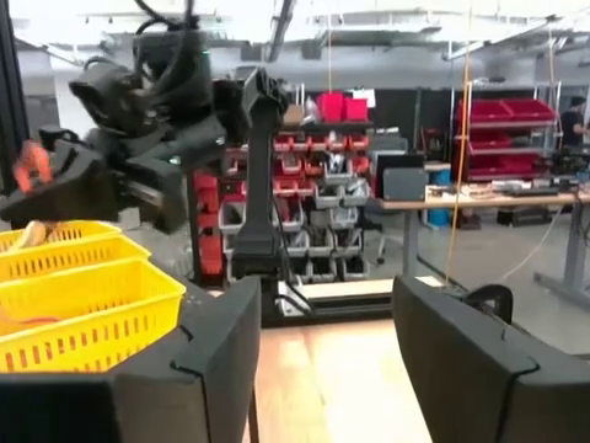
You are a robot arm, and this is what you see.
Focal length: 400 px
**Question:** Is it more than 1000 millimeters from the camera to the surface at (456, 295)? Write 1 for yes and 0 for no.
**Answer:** 0

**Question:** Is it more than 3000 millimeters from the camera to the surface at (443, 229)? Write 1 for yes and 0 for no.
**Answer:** 1

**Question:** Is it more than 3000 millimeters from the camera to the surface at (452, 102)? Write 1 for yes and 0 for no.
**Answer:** 1

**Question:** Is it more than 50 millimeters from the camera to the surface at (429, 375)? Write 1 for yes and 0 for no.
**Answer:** 1

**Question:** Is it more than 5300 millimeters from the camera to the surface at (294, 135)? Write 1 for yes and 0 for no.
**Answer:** 0

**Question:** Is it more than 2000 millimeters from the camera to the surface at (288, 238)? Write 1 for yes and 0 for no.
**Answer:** 1

